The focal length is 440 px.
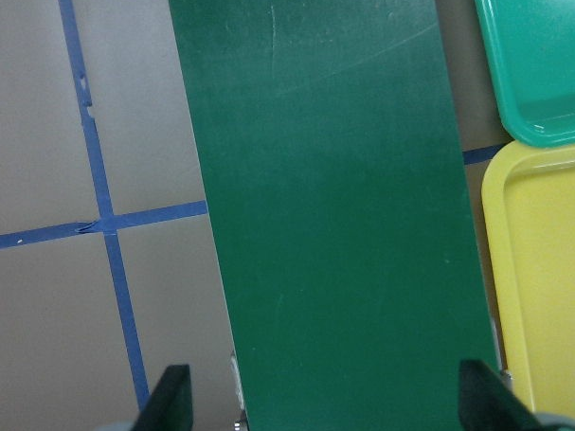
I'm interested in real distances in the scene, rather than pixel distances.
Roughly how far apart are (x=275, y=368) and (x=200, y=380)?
9.9 cm

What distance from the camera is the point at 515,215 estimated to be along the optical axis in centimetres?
31.6

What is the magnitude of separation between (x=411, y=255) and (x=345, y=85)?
104mm

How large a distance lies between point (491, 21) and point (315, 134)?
0.474 ft

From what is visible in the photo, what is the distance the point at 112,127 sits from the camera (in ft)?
1.061

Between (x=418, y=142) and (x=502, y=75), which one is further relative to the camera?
(x=502, y=75)

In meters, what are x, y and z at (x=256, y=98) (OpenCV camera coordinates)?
(-0.018, -0.067, 0.250)

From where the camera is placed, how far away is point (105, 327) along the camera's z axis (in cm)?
32.9

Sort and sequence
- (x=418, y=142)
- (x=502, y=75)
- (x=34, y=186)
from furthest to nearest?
(x=34, y=186)
(x=502, y=75)
(x=418, y=142)

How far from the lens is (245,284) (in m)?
0.253

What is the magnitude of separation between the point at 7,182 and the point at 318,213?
0.240 meters

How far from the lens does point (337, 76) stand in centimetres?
25.0

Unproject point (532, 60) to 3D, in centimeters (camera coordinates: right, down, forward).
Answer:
(17.2, -10.9, 30.7)

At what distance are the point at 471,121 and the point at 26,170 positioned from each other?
327 millimetres

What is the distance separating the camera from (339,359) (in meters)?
0.254

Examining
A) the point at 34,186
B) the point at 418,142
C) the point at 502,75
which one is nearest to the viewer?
the point at 418,142

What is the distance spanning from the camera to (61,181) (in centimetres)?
32.6

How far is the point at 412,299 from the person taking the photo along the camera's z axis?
25.3 cm

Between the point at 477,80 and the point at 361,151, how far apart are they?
12.8 centimetres

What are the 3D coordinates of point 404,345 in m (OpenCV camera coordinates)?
(0.067, 0.075, 0.254)

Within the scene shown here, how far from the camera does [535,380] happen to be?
1.049ft

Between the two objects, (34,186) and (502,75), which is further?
(34,186)

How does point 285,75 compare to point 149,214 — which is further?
point 149,214
